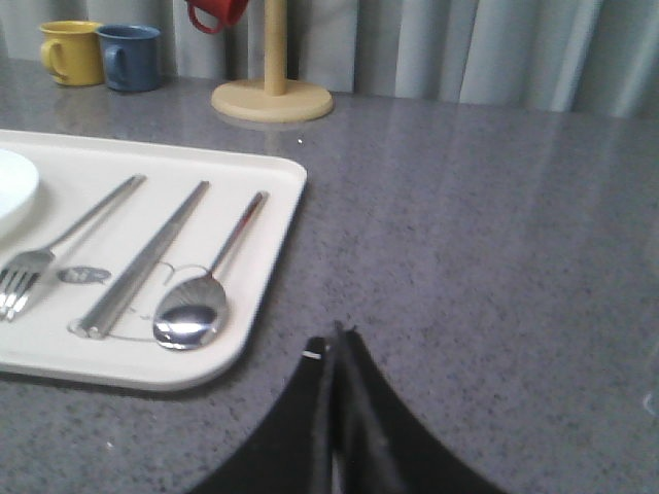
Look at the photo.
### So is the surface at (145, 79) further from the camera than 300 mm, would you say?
yep

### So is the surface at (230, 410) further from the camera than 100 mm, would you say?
yep

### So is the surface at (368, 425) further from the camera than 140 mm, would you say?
nope

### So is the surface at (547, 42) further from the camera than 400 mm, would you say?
yep

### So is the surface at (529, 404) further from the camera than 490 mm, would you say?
nope

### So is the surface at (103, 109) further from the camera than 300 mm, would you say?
yep

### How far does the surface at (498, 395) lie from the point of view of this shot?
About 249 mm.

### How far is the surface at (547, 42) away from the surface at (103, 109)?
Somewhere around 543 mm.

